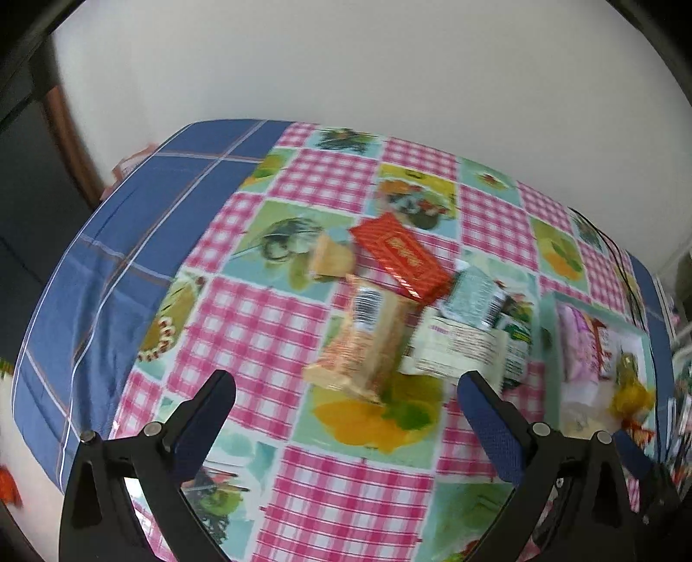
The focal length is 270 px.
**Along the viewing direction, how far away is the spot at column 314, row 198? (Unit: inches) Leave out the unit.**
12.2

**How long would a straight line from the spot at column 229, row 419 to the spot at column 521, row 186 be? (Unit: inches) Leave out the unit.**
21.4

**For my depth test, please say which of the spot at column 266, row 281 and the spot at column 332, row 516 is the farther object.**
spot at column 266, row 281

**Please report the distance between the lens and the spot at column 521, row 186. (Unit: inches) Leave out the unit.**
14.7

